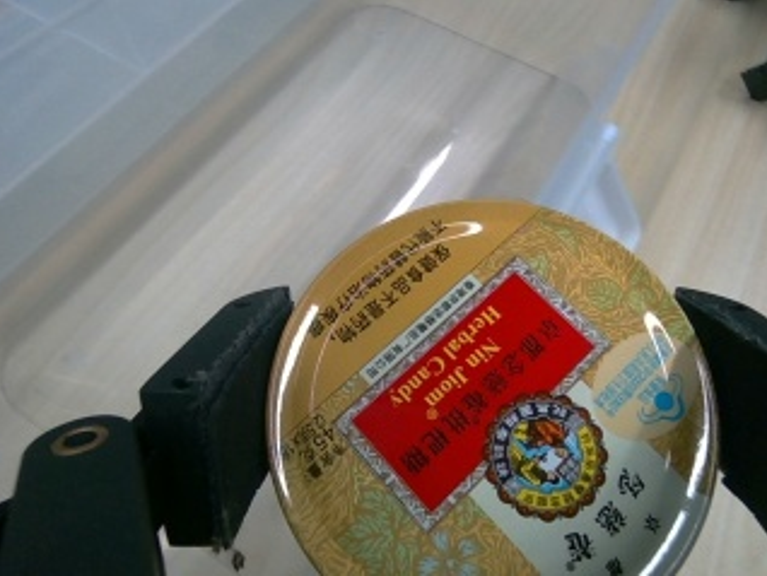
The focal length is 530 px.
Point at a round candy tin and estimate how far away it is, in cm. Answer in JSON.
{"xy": [493, 403], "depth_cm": 7.7}
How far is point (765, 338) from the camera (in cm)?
7.7
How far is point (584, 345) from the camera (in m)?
0.08
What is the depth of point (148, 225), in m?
0.26
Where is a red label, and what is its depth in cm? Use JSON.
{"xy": [514, 345], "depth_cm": 7.9}
